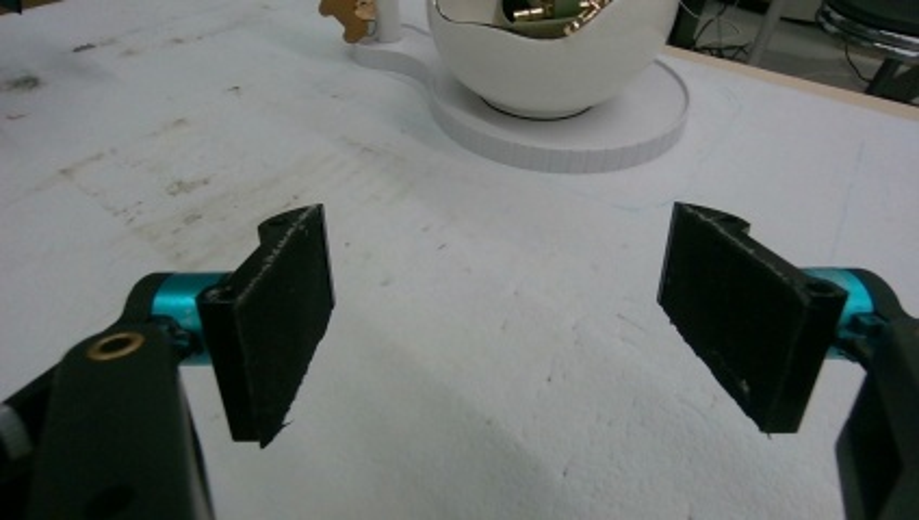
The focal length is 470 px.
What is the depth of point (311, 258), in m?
0.098
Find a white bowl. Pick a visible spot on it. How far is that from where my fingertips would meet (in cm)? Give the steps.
Where the fingertips would meet: at (496, 287), depth ≈ 11.2 cm
White bowl: at (540, 79), depth ≈ 23.2 cm
Forward = object depth − fingertip depth = 23.2 − 11.2 = 12.0 cm
Right of the fingertips ≈ 3.2 cm
Down from the fingertips ≈ -9.6 cm
Distance = √(forward² + right² + down²) = √(12.0² + 3.2² + (-9.6)²) = 15.7 cm
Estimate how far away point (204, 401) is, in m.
0.162
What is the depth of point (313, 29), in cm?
41.6
